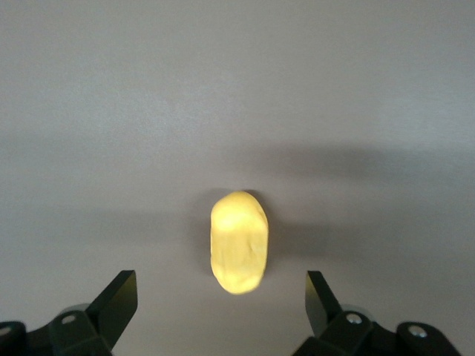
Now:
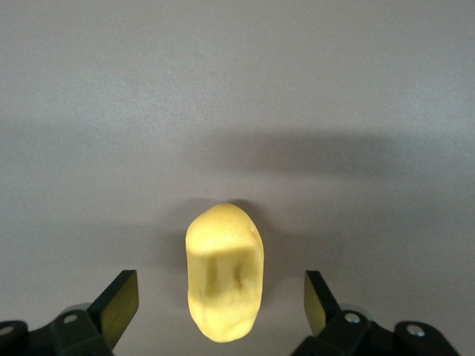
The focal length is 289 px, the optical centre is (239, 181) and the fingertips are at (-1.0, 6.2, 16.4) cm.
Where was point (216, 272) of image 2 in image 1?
[233, 240]
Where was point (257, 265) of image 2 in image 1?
[264, 236]
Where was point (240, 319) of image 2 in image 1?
[250, 274]
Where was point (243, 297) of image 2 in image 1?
[252, 257]
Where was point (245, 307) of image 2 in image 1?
[254, 266]
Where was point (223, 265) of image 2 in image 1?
[239, 234]
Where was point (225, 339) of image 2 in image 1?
[239, 290]
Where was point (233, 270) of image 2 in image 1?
[245, 239]
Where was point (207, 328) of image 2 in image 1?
[225, 281]
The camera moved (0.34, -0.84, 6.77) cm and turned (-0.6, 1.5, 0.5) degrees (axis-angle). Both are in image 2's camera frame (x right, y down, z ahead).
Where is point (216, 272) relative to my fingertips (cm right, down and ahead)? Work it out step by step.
Same point in image 1: (233, 240)
Lens distortion: small
Corrected for the turn = (233, 240) rotated by (0.6, -1.5, -0.5) degrees = (226, 237)
Parallax in y = 237 - 272 = -35 px
Pixels from centre = 237 - 181 = 56 px
Depth = (focal length · move down - pixels from centre · move ahead) / parallax = (289 · (-0.84) - 56 · 6.77) / (-35) = (-242.76 - 379.12) / (-35) = -621.88 / (-35) = 17.8 cm
Right of the camera = (x - centre x) · depth / focal length = (216 - 239) · 17.8 / 289 = -1.4 cm
Down from the camera = (y - centre y) · depth / focal length = (272 - 181) · 17.8 / 289 = 5.6 cm
Offset = (right, down, depth) - fingertips = (-1.4, 5.6, 17.8) - (-1.0, 6.2, 16.4) = (-0.4, -0.6, 1.4) cm
Would the fingertips close on that exact spot? maybe
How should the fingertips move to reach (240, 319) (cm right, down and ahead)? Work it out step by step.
Same point in image 1: (250, 274)
Lens distortion: small
Corrected for the turn = (250, 274) rotated by (0.6, -1.5, -0.5) degrees = (243, 271)
Parallax in y = 271 - 319 = -48 px
Pixels from centre = 271 - 181 = 90 px
Depth = (focal length · move down - pixels from centre · move ahead) / parallax = (289 · (-0.84) - 90 · 6.77) / (-48) = (-242.76 - 609.3) / (-48) = -852.06 / (-48) = 17.8 cm
Right of the camera = (x - centre x) · depth / focal length = (240 - 239) · 17.8 / 289 = 0.1 cm
Down from the camera = (y - centre y) · depth / focal length = (319 - 181) · 17.8 / 289 = 8.5 cm
Offset = (right, down, depth) - fingertips = (0.1, 8.5, 17.8) - (-1.0, 6.2, 16.4) = (1.1, 2.3, 1.4) cm
Would the fingertips close on that exact spot? no
